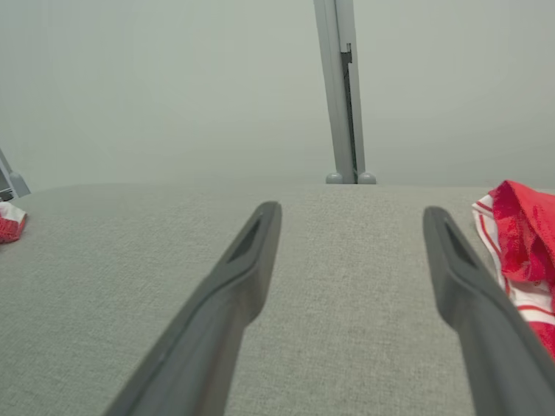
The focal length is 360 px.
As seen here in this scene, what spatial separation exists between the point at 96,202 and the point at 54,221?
0.060 m

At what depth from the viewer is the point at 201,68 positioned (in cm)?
75.2

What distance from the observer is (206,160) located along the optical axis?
2.877 feet

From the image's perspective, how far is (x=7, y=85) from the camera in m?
0.995

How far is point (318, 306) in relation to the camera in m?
0.271

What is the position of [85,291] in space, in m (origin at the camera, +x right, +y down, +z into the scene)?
(-0.168, 0.074, 0.357)

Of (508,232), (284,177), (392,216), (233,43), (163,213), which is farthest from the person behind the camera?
(284,177)

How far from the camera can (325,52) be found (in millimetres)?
637

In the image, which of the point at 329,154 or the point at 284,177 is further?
the point at 284,177

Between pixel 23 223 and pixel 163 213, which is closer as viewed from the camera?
pixel 163 213

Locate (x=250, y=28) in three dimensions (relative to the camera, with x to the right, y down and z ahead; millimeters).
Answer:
(-49, -330, 668)

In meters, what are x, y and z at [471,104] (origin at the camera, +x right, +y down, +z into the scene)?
(0.337, -0.182, 0.576)

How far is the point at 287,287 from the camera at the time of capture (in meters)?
0.297

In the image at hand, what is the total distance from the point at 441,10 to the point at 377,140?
252 millimetres

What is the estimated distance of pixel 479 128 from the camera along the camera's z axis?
23.19 inches

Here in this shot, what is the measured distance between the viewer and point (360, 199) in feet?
1.339

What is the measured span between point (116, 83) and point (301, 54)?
1.450 ft

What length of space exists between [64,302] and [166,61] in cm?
57.4

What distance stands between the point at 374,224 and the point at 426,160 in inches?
15.11

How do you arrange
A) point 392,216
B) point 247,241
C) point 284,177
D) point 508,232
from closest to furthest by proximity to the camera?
1. point 247,241
2. point 508,232
3. point 392,216
4. point 284,177

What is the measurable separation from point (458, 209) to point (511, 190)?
0.322ft

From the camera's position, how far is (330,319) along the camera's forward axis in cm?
25.9

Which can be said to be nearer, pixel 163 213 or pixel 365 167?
pixel 163 213
